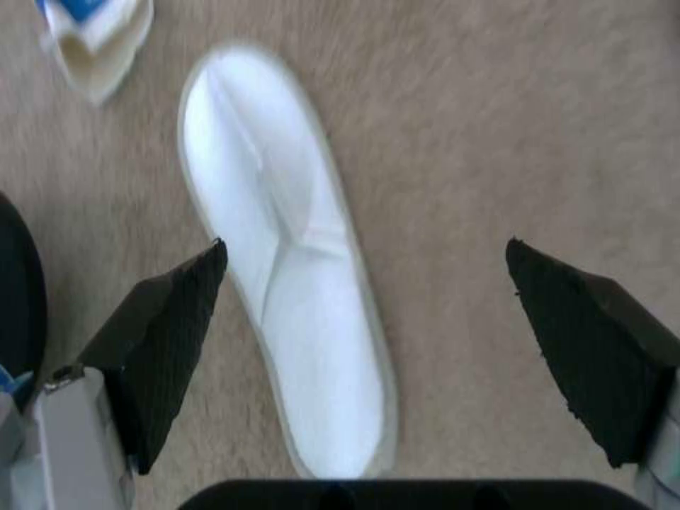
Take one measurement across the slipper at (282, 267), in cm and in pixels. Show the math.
True size ≈ 9.2 cm
Endpoints: (236, 285), (356, 239)
Apparent size = √((356 - 236)² + (285 - 239)²) = 129 px
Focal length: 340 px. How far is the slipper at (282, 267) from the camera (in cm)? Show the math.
Depth = focal length · true size / apparent size = 340 · 9.2 / 129 = 24.2 cm
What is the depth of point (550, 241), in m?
0.22
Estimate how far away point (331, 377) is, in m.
0.22
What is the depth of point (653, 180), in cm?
20.7
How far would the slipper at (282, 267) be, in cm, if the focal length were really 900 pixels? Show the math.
Depth = focal length · true size / apparent size = 900 · 9.2 / 129 = 64.2 cm
